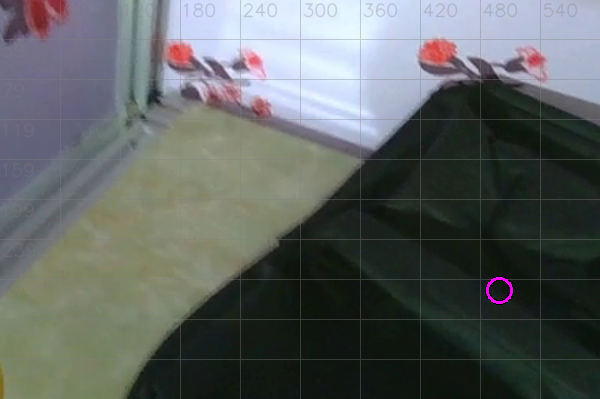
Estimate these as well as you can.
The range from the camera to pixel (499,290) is 0.359 m.
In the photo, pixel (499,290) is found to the right of the gripper.
